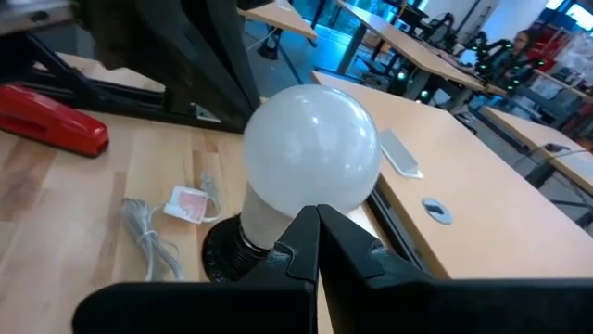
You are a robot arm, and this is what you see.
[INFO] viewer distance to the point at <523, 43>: 3.26 m
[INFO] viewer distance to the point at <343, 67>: 3.54 m
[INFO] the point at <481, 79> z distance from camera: 3.00 m
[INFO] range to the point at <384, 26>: 3.25 m
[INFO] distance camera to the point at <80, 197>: 0.38 m
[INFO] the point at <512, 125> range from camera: 1.53 m
